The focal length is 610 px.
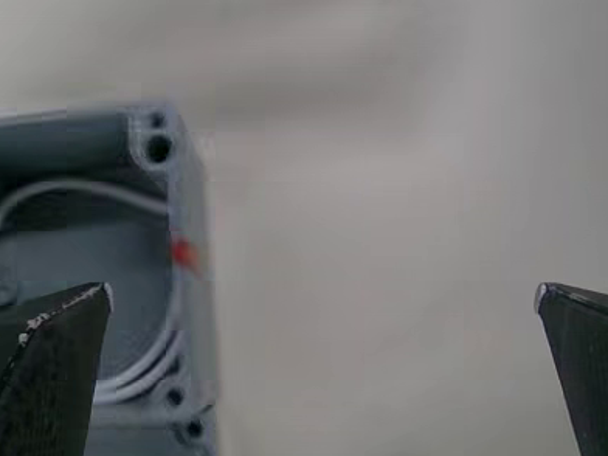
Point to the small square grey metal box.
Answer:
[72, 272]

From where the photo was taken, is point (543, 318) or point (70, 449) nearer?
point (70, 449)

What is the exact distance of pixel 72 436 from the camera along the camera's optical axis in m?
0.079

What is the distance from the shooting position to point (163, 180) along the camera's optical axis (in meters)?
0.158

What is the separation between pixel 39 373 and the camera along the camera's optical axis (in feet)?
0.227

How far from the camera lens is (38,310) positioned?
78 mm

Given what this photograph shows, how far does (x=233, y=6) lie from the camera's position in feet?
0.647

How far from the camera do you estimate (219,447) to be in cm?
16.8

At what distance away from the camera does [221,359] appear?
0.173 m

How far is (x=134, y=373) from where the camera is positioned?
164 mm

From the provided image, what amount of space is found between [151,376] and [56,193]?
0.063m

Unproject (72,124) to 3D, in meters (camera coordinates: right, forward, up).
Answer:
(-0.060, 0.156, 0.027)

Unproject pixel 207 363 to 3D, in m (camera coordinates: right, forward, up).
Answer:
(-0.027, 0.166, -0.037)

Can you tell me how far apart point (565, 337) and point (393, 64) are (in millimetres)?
116

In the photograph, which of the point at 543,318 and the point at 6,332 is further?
the point at 543,318

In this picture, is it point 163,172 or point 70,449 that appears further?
point 163,172
